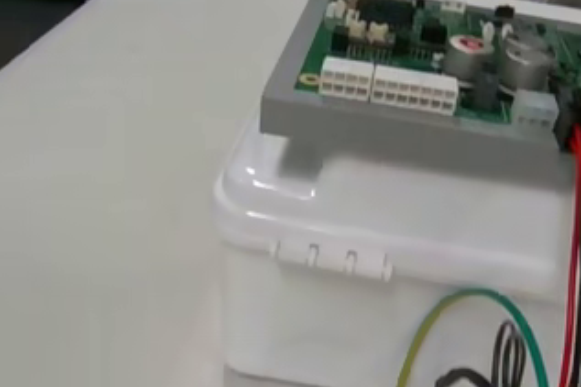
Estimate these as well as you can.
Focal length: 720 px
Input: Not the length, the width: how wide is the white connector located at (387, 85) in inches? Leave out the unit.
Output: 0.5
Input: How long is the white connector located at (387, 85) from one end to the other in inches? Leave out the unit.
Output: 1.3
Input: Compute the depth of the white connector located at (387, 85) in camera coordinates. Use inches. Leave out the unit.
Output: 10.5
